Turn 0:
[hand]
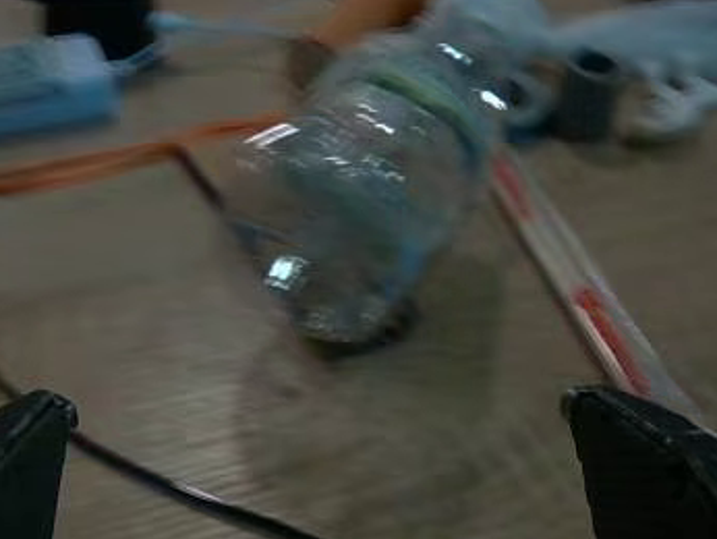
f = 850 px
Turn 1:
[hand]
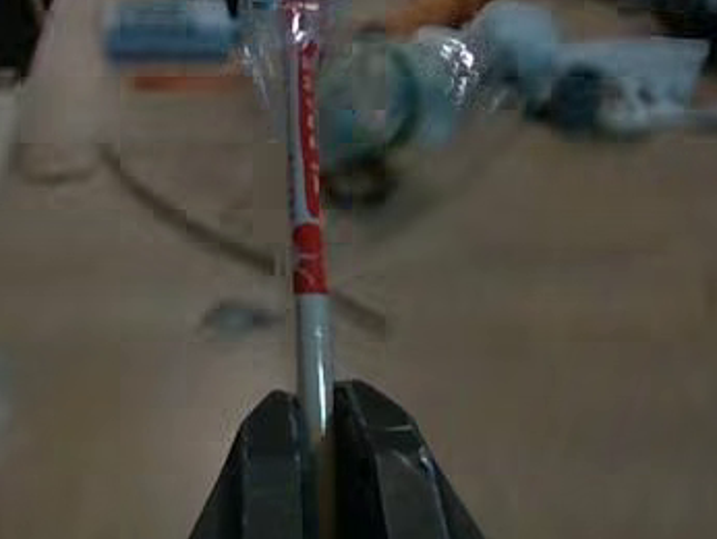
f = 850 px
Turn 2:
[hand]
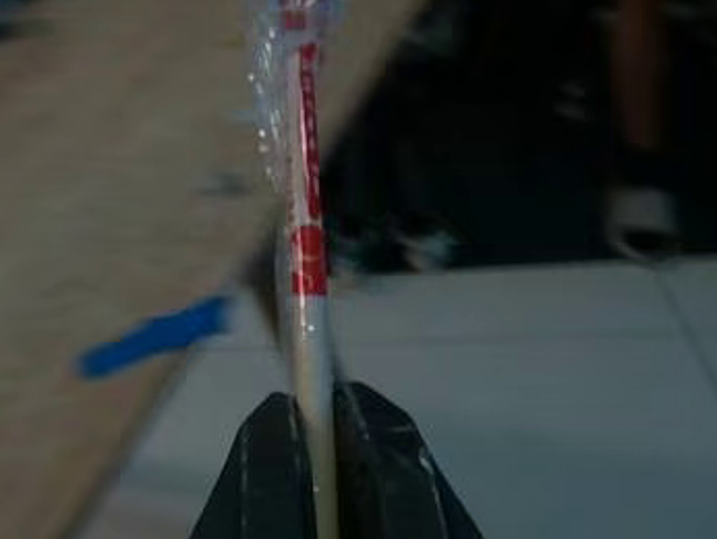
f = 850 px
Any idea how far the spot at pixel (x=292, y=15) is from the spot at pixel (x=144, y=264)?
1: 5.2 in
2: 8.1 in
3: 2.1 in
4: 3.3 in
2
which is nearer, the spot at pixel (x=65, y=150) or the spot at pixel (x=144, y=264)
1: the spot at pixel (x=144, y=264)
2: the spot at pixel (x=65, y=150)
1
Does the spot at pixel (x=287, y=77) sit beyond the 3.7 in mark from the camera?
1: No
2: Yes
2
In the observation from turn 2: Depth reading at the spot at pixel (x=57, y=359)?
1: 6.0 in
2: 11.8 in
2
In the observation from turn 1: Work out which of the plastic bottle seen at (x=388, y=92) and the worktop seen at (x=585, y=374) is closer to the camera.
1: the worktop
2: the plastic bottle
1
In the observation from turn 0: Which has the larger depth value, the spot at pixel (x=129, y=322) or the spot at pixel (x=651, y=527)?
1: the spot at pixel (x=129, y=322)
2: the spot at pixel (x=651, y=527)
1
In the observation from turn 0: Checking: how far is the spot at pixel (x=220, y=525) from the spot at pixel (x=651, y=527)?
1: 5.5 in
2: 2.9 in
1
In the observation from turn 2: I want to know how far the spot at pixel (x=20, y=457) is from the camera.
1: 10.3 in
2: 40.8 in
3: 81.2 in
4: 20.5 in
1
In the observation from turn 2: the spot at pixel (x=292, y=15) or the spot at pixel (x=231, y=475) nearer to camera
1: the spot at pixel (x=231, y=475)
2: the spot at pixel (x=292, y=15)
1
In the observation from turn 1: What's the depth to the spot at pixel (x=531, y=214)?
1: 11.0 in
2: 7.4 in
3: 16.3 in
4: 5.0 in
3
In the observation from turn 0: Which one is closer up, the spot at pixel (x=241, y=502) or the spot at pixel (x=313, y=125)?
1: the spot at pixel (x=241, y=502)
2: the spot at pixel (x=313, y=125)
1
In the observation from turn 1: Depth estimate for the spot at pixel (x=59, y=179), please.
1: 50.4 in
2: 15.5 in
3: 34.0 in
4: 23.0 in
2
